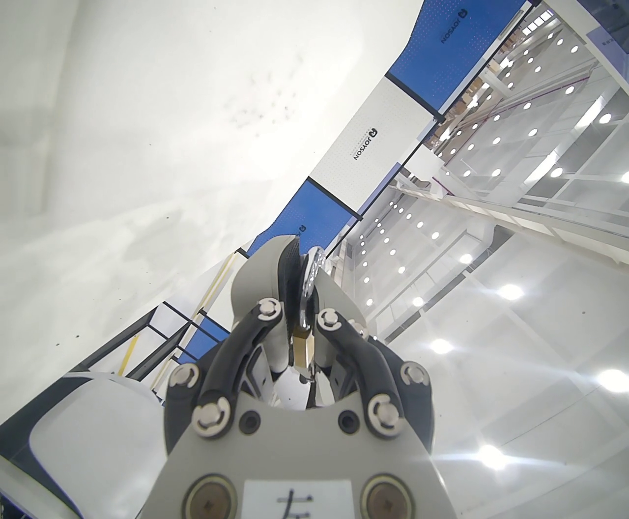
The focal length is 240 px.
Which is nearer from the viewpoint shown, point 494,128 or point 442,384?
point 442,384

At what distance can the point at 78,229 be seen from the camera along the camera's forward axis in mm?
122

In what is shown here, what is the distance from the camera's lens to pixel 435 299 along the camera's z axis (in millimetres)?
9171

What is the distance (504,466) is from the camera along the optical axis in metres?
5.375

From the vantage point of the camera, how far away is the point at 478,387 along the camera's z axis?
6660 mm

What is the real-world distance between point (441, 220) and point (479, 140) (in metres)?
4.376

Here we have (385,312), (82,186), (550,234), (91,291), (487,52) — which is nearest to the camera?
(82,186)

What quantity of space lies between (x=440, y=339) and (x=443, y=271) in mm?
2748

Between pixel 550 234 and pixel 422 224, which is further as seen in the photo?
pixel 422 224

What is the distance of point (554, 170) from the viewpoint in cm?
726.4

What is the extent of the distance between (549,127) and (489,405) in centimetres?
971.9

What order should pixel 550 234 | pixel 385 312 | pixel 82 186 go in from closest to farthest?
pixel 82 186 < pixel 550 234 < pixel 385 312

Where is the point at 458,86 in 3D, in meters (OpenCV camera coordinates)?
(1.607, -1.844, 2.348)

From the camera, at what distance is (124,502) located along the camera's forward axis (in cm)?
30.2

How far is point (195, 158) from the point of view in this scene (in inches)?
6.55

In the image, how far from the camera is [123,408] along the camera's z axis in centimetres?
38.4

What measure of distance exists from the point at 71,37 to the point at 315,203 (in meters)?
3.193

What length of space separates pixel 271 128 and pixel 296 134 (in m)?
0.088

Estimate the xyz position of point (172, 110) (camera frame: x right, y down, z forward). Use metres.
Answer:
(-0.070, -0.079, 0.119)

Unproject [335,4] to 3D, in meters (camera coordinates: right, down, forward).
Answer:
(0.022, -0.192, 0.163)

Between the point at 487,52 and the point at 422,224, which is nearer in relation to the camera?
the point at 487,52

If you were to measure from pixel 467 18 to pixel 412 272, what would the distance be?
9269mm

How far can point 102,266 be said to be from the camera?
165 millimetres
